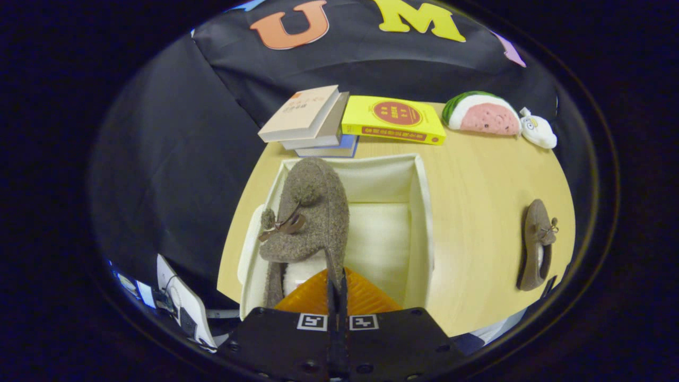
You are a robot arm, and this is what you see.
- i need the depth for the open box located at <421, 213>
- 16.7 cm.
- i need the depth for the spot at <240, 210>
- 43.0 cm.
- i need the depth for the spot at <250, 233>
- 36.5 cm.
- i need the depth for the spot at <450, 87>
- 48.3 cm.
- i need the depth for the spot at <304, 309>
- 7.4 cm.
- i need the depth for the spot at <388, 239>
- 29.2 cm.
